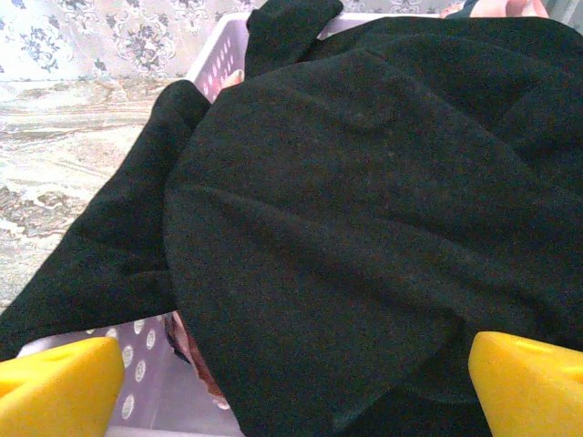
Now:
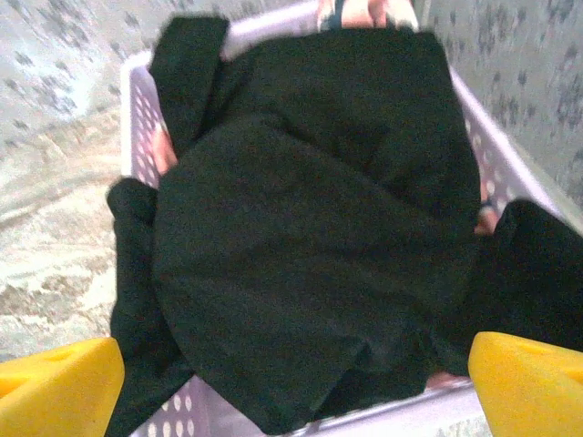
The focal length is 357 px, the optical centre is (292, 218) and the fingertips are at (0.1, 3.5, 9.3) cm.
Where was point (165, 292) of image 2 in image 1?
[177, 195]
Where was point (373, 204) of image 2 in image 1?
[494, 168]
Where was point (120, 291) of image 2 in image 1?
[122, 170]
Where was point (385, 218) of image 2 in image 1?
[507, 189]
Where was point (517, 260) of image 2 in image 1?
out of view
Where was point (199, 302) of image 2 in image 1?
[216, 215]
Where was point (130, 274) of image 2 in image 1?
[143, 156]
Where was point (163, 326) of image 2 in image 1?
[157, 229]
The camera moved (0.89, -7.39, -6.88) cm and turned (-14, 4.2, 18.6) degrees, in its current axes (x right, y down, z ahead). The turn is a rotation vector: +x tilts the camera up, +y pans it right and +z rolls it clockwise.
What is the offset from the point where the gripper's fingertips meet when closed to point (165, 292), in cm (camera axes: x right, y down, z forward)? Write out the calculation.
In image 1: (177, 195)
Lens distortion: small
With the camera's turn undone = (177, 195) rotated by (14, -4.2, -18.6) degrees = (127, 150)
Parallax in y = 150 − 292 = -142 px
Pixels from centre = 150 − 218 = -68 px
Depth = (focal length × move down − pixels from centre × move ahead) / parallax = (357 × (-7.39) − (-68) × (-6.88)) / (-142) = (-2638.23 − 467.84) / (-142) = -3106.07 / (-142) = 21.9 cm
Right of the camera = (x − centre x) × depth / focal length = (165 − 292) × 21.9 / 357 = -7.8 cm
Down from the camera = (y − centre y) × depth / focal length = (292 − 218) × 21.9 / 357 = 4.5 cm
Offset = (right, down, depth) − fingertips = (-7.8, 4.5, 21.9) − (0.1, 3.5, 9.3) = (-7.9, 1.0, 12.6) cm
Would the fingertips close on that exact spot? no
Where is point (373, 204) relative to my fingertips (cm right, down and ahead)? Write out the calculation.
In image 1: (494, 168)
Lens distortion: small
With the camera's turn undone = (494, 168) rotated by (14, -4.2, -18.6) degrees = (435, 16)
Parallax in y = 16 − 204 = -188 px
Pixels from centre = 16 − 218 = -202 px
Depth = (focal length × move down − pixels from centre × move ahead) / parallax = (357 × (-7.39) − (-202) × (-6.88)) / (-188) = (-2638.23 − 1389.76) / (-188) = -4027.99 / (-188) = 21.4 cm
Right of the camera = (x − centre x) × depth / focal length = (373 − 292) × 21.4 / 357 = 4.9 cm
Down from the camera = (y − centre y) × depth / focal length = (204 − 218) × 21.4 / 357 = -0.8 cm
Offset = (right, down, depth) − fingertips = (4.9, -0.8, 21.4) − (0.1, 3.5, 9.3) = (4.8, -4.3, 12.1) cm
Would the fingertips close on that exact spot? no
